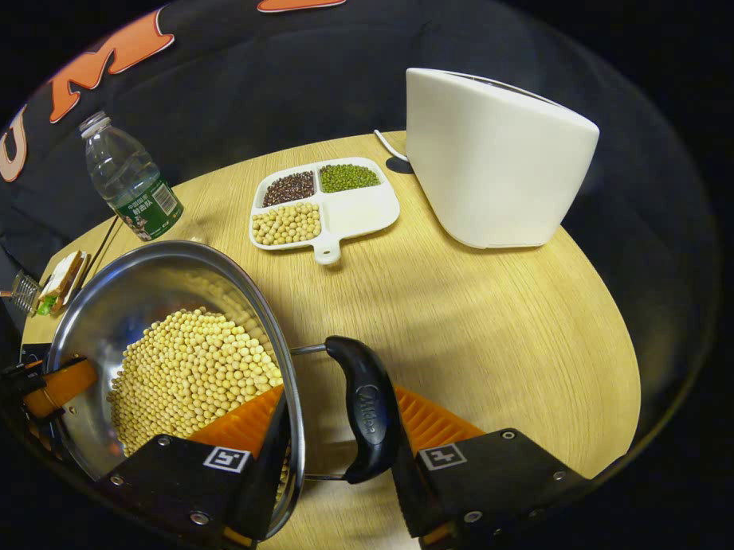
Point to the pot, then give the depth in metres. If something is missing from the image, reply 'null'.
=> (x=155, y=280), 0.16 m
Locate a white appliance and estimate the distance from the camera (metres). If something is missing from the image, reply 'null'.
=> (x=493, y=161), 0.13 m
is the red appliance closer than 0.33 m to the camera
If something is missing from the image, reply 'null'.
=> null
